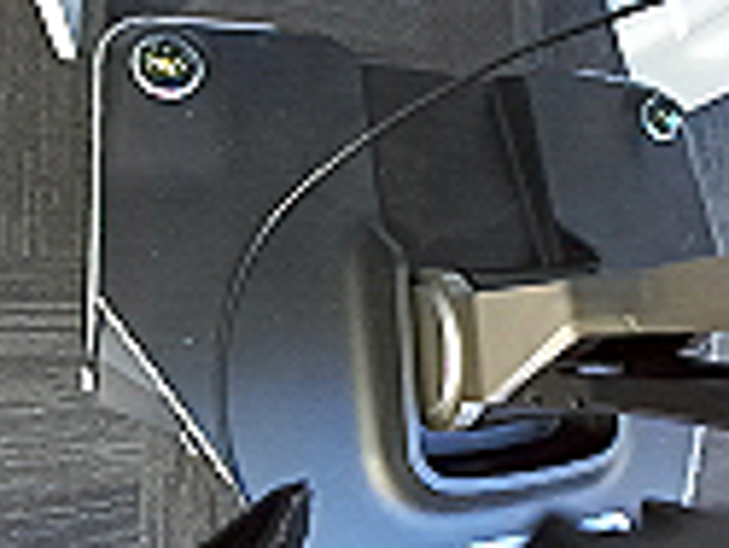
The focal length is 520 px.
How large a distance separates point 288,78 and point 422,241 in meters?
0.194

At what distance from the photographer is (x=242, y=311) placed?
16.07 inches

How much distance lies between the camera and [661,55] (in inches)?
29.54

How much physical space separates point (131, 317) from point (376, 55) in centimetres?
61.1

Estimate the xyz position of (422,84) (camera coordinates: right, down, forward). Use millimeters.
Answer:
(65, -210, 585)

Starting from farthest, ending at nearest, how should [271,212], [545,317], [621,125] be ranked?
[621,125] > [271,212] > [545,317]

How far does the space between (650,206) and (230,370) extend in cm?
48.9

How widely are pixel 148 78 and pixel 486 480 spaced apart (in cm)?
42.0

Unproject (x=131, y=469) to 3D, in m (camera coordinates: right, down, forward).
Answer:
(-0.292, 0.245, 0.650)

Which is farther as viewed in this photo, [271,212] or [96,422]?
[96,422]

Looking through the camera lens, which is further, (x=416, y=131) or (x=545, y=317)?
(x=416, y=131)

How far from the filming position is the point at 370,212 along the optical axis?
469 mm

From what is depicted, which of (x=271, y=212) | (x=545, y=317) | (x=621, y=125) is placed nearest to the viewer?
(x=545, y=317)

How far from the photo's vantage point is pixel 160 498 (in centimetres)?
65.6

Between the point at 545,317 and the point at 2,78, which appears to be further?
the point at 2,78

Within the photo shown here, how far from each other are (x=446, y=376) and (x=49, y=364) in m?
0.516

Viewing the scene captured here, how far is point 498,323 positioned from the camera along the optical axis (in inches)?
12.90

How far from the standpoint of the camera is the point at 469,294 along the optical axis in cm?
36.1

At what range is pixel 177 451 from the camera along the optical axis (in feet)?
2.200

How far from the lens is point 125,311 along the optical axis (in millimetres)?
382

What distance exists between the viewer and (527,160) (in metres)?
0.568

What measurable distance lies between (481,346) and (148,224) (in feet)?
0.866

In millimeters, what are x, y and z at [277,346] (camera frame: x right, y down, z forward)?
(-68, 57, 410)
